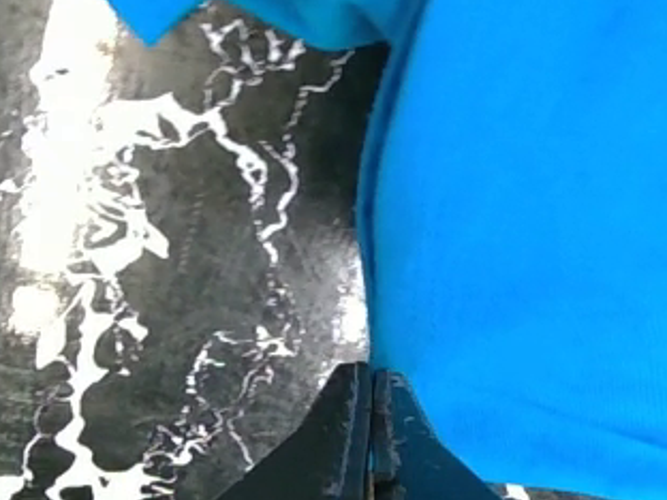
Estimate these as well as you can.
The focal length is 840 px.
### Where along the depth axis is the surface at column 398, row 107, counting from the camera (m)? Roughly is fine.
0.20 m.

### the depth at the surface at column 54, row 426 (m)? Roughly is fine.
0.24 m.

### Camera distance of the surface at column 152, row 315 (m)? Roughly is fine.
0.23 m.

### Depth of the surface at column 512, row 41 from the viewer (m)? Roughly is fine.
0.19 m.

### What's the straight distance from the surface at column 398, row 107 over to the surface at column 512, row 41 (m)? Roughly is fine.
0.03 m.

### How far is the surface at column 219, row 229 from the surface at column 152, row 315 (m)? Roughly is fine.
0.03 m.

